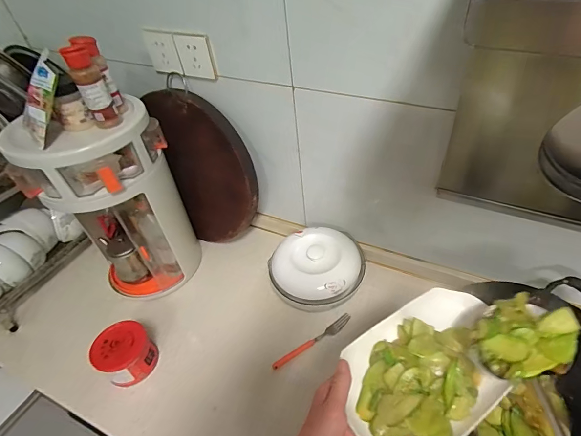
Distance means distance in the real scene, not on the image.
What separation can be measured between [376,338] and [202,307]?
0.471m

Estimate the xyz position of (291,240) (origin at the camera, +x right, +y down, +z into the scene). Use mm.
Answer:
(5, 52, 811)

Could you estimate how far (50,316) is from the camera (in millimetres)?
886

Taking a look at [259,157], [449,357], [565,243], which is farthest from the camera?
[259,157]

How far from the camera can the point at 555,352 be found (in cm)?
38.4

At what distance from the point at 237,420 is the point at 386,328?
0.362 m

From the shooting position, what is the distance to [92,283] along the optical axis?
91.4 centimetres

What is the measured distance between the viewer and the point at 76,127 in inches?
25.54

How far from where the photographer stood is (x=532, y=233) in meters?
0.669

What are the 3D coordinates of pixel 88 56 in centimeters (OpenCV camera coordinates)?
(-32.6, -26.2, 59.3)

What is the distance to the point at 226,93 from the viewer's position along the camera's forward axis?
764mm

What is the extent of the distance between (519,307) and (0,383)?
104.0cm

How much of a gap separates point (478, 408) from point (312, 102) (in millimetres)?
581

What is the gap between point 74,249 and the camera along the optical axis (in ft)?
3.042

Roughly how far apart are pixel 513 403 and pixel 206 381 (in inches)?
22.11

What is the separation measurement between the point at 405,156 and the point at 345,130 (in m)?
0.137

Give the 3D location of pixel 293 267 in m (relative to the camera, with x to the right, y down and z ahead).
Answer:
(0.010, 0.109, 0.767)

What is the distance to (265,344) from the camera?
29.00 inches

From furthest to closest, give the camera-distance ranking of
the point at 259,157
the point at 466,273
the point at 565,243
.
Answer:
the point at 259,157 > the point at 466,273 > the point at 565,243

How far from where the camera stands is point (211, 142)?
2.534 ft

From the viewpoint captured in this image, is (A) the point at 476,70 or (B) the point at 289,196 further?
(B) the point at 289,196

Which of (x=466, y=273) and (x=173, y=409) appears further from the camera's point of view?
(x=466, y=273)

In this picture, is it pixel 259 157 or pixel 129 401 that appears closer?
pixel 129 401
